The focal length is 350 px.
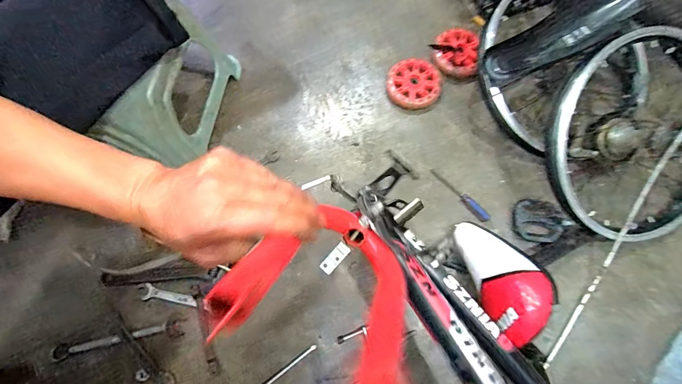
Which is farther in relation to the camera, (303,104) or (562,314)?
(303,104)

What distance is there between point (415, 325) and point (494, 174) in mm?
296

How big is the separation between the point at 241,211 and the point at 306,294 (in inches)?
13.91

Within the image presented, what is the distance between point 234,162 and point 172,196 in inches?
2.21

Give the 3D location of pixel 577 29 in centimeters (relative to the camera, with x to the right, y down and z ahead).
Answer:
(39.1, -26.8, 58.2)

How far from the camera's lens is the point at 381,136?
65.5 centimetres

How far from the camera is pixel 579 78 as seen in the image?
1.642 ft

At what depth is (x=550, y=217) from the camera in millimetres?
583

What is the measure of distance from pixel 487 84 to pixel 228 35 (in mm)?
512

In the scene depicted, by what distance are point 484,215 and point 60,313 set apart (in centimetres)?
73.0

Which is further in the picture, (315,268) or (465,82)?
(465,82)

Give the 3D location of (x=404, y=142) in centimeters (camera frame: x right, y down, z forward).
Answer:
(11.7, -9.1, 65.0)

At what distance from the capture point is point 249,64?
0.707 meters

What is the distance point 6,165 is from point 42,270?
45.9cm

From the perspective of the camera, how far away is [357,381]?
1.788ft

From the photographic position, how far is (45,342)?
22.45 inches

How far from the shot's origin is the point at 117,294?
59.2 cm

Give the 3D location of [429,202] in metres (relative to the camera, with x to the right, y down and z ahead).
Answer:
(0.156, 0.019, 0.625)

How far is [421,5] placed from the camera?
737 millimetres

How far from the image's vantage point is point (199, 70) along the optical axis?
715mm

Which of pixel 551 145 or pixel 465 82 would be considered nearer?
pixel 551 145
